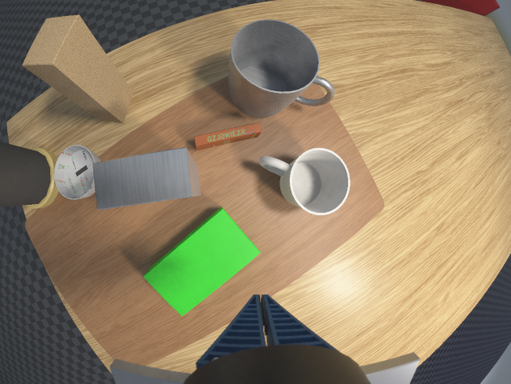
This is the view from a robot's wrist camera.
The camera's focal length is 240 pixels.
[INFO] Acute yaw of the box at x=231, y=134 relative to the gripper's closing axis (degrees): 16
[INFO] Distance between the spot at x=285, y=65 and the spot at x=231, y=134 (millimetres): 126
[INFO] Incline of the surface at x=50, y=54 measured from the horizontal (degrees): 0
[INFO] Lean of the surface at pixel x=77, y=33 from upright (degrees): 0
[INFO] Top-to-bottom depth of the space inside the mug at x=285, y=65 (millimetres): 98
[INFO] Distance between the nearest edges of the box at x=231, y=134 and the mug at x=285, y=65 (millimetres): 11
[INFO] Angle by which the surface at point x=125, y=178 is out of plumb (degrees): 90
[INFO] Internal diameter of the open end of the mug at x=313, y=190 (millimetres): 72
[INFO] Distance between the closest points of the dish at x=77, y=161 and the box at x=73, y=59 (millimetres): 44
